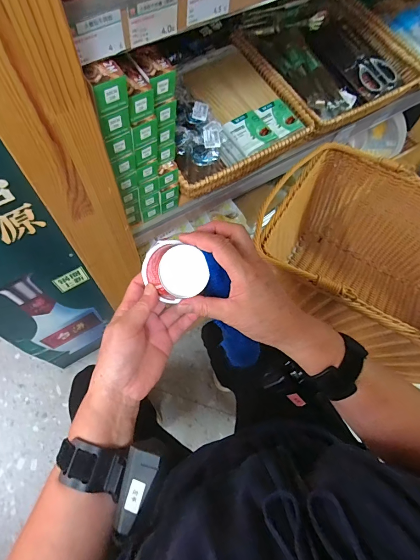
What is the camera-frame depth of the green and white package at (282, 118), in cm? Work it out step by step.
Edge pixels: (254, 110), (304, 126)
Physical span across the view ≈ 11.5 cm
Span in pixels = √((304 - 254)² + (126 - 110)²) = 52 px
Focal length ≈ 320 px
Depth = focal length · physical span / span in pixels = 320 · 11.5 / 52 = 70.8 cm
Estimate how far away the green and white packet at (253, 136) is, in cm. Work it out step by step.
Edge pixels: (236, 117), (262, 150)
Physical span across the view ≈ 8.9 cm
Span in pixels = √((262 - 236)² + (150 - 117)²) = 42 px
Depth = focal length · physical span / span in pixels = 320 · 8.9 / 42 = 67.8 cm
